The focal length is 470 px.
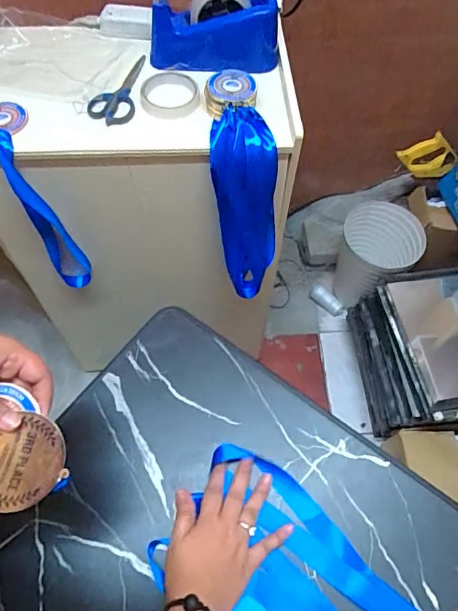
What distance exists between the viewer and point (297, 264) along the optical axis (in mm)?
1545

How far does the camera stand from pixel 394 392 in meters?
1.136

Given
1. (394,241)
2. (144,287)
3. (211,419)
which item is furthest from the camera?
(394,241)

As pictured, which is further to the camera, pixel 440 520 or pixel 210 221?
pixel 210 221

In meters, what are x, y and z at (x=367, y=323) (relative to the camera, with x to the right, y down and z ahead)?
(0.371, 0.045, 1.240)

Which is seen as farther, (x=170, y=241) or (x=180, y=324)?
(x=170, y=241)

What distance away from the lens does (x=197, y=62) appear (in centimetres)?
76.3

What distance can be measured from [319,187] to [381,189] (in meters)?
0.198

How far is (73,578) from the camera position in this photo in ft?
1.802

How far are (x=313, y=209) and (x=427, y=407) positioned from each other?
752 mm

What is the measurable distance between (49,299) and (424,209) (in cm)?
99.2

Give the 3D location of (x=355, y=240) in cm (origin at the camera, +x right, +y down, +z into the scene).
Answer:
(38.2, -19.9, 138.1)

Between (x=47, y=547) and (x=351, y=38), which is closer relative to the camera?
(x=47, y=547)

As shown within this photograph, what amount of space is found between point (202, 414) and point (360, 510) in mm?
220

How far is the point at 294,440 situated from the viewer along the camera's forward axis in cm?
60.4

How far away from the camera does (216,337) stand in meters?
0.666

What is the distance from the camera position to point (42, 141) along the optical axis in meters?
0.716

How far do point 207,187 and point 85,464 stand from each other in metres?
0.459

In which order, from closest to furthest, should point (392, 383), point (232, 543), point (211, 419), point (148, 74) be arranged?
point (232, 543), point (211, 419), point (148, 74), point (392, 383)

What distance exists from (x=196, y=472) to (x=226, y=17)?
663 millimetres

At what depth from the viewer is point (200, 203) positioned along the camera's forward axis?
820 millimetres

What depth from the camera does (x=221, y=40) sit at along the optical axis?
0.735 metres

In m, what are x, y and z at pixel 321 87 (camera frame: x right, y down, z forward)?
(0.249, -0.584, 1.191)
